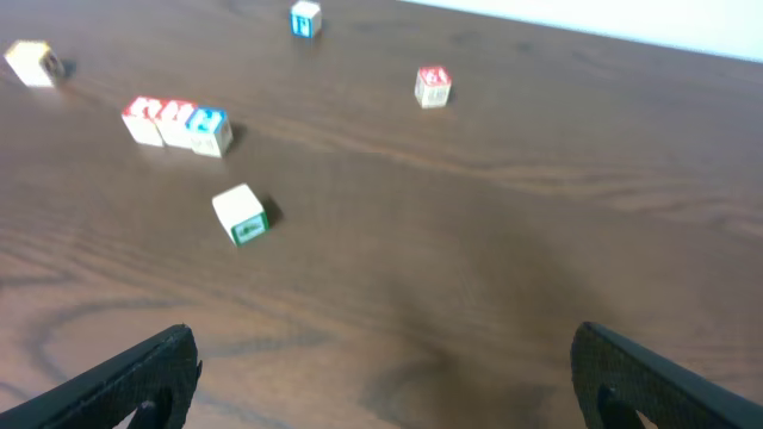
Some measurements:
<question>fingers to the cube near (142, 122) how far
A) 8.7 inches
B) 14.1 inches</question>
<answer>B</answer>
